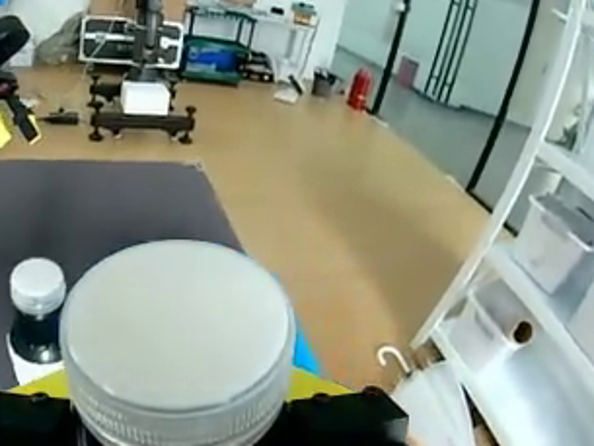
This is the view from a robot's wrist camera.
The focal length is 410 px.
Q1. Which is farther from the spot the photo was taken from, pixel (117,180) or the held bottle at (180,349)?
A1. pixel (117,180)

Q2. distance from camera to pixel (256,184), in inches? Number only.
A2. 96.3

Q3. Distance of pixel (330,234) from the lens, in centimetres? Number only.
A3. 224.5

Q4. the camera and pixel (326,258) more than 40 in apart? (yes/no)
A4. yes

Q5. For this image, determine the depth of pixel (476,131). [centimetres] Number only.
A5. 333.7

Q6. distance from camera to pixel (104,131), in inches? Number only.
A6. 95.3

